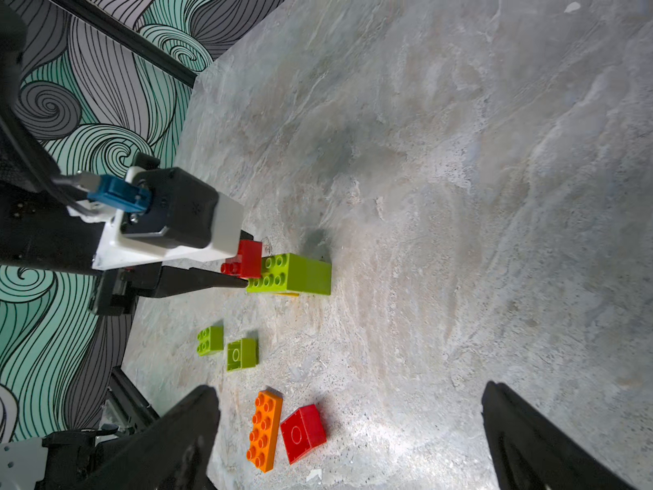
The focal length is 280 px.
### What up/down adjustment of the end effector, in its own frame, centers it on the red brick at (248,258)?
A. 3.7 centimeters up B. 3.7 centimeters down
B

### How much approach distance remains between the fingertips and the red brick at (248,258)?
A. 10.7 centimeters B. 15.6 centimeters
B

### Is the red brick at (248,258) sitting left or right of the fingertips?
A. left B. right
A

